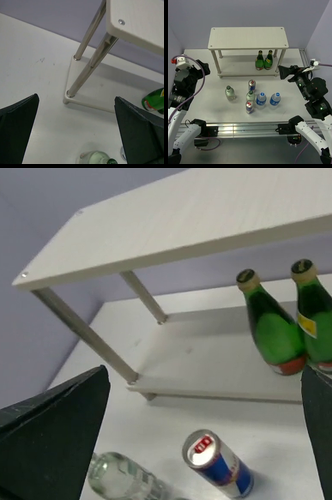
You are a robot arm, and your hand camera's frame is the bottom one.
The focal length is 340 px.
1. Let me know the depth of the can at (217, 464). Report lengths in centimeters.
41.9 centimetres
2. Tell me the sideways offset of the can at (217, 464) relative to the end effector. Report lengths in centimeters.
Right by 0.7 centimetres
